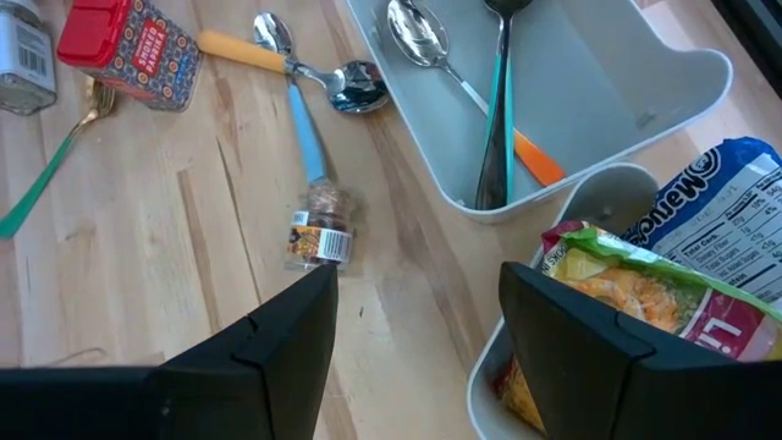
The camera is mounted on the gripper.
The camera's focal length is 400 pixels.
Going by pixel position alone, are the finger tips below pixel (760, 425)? No.
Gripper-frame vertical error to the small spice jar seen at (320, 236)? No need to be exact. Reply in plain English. The up/down offset of the small spice jar seen at (320, 236) from the tool axis, in the gripper frame, is 4 cm down.
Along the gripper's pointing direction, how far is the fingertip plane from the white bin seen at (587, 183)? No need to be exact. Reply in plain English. To be level with the white bin seen at (587, 183), the gripper must still advance 8 cm.
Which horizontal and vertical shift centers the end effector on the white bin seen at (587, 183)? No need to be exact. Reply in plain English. Getting the TCP in line with the white bin seen at (587, 183) takes 8 cm to the right and 1 cm up.
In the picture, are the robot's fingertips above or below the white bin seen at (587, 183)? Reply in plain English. In the picture, the robot's fingertips are below the white bin seen at (587, 183).
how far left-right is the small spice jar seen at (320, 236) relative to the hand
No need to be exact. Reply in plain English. The sideways correction needed to align the end effector with the small spice jar seen at (320, 236) is 5 cm to the left.
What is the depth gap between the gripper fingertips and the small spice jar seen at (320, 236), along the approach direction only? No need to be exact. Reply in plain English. The small spice jar seen at (320, 236) lies ahead of the gripper tips, along the gripper axis, by 13 cm.
